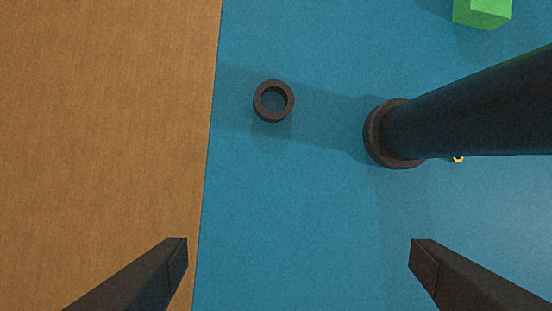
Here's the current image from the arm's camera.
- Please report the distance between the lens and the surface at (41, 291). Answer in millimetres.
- About 995 millimetres.
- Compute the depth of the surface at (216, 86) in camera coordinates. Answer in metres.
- Maybe 0.336 metres.
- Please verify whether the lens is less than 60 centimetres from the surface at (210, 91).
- No
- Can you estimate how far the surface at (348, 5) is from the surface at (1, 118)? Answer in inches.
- Estimated: 50.2 inches.
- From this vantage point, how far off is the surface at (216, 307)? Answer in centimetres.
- Maybe 31.5 centimetres.
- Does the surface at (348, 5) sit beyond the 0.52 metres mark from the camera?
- No
